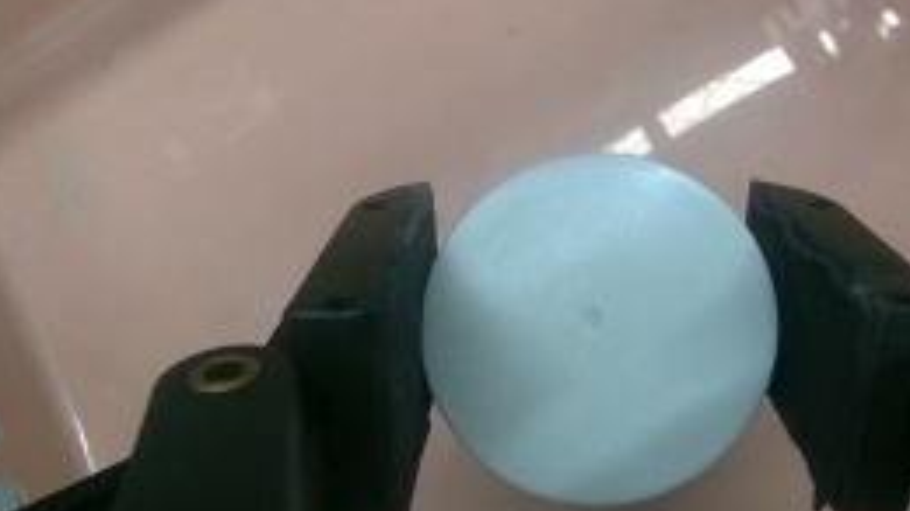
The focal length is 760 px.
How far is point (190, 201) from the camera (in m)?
0.160
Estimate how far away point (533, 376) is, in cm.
8.2
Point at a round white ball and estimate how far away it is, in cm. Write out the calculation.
Pixel: (596, 330)
Edges: (425, 330), (775, 330)
Apparent span = 775 - 425 = 350 px
Actual span ≈ 3.9 cm
Depth = focal length · actual span / apparent span = 760 · 3.9 / 350 = 8.5 cm
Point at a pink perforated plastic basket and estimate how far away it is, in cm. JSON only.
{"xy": [36, 99], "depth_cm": 17.1}
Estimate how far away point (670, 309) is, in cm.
8.1
